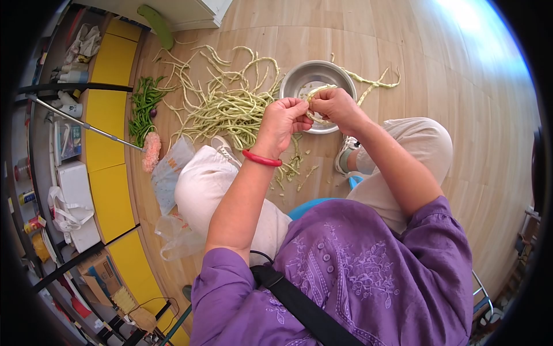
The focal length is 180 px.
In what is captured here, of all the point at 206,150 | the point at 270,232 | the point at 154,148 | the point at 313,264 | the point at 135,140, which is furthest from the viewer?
the point at 135,140

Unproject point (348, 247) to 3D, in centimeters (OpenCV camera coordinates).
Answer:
(12.7, 13.3, 27.0)

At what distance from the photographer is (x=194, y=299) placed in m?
0.191

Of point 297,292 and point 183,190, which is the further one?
point 183,190

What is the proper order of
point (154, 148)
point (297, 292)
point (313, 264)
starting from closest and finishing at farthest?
1. point (297, 292)
2. point (313, 264)
3. point (154, 148)

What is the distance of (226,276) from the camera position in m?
0.219

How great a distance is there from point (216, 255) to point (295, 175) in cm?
53.5

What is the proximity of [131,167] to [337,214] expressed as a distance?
4.433ft

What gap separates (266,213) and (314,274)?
0.701 feet

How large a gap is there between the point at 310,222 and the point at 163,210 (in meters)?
0.789

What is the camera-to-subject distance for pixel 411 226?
235 mm

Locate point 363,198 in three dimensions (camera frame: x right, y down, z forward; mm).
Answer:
(213, 65, 384)

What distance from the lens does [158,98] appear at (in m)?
0.810

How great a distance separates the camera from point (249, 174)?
29.1 cm

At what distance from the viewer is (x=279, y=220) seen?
0.433 meters

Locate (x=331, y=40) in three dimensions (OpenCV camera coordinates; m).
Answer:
(0.250, -0.576, 0.595)

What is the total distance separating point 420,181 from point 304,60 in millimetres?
652

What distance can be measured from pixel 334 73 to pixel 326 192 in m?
0.501

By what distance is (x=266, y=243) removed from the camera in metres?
0.377

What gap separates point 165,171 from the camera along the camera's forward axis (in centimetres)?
78.7

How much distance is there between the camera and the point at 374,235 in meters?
0.253

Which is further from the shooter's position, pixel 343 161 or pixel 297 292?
pixel 343 161

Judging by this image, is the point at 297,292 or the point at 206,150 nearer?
the point at 297,292
